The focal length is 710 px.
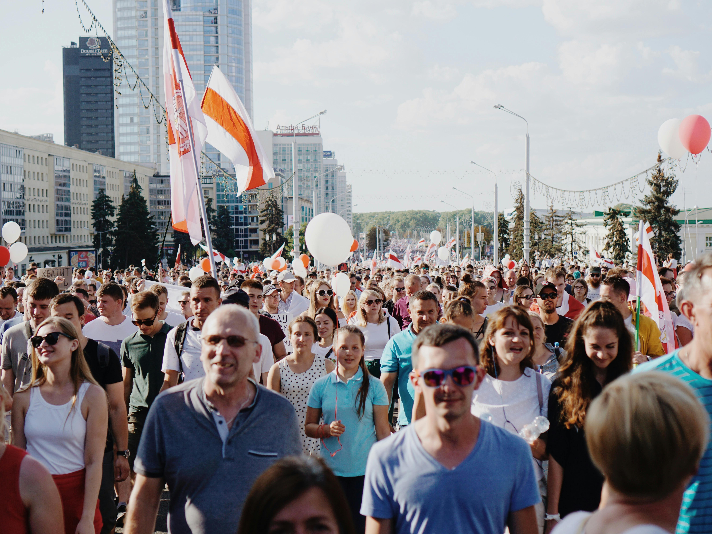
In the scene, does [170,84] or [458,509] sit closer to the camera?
[458,509]

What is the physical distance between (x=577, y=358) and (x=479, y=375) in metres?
1.31

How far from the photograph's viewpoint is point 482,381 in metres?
3.96

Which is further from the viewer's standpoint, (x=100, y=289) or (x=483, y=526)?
(x=100, y=289)

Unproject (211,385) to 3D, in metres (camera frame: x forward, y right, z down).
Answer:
(2.93, -0.59, 0.49)

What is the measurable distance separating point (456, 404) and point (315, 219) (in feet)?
29.8

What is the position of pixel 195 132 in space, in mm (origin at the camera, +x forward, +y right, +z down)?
(9137, -2048, -1726)

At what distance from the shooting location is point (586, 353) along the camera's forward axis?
379cm

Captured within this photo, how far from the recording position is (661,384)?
1910mm

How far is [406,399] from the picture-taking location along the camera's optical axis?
5223 millimetres

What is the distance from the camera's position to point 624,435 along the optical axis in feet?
6.03

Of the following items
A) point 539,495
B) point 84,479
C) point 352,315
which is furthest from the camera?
point 352,315

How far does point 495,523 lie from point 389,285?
8767mm

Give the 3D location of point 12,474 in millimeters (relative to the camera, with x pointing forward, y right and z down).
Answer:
(2814, -1351, 817)

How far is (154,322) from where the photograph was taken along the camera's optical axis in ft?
19.1

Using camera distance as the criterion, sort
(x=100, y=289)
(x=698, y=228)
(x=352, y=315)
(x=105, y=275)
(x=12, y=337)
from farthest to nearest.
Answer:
(x=698, y=228)
(x=105, y=275)
(x=352, y=315)
(x=100, y=289)
(x=12, y=337)

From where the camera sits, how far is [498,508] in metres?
2.58

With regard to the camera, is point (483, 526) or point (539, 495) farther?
point (539, 495)

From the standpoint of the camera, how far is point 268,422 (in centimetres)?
294

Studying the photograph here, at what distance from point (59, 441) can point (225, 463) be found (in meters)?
1.63

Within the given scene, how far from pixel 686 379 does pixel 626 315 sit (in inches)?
153

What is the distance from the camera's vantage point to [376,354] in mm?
7162

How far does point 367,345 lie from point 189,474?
441 cm
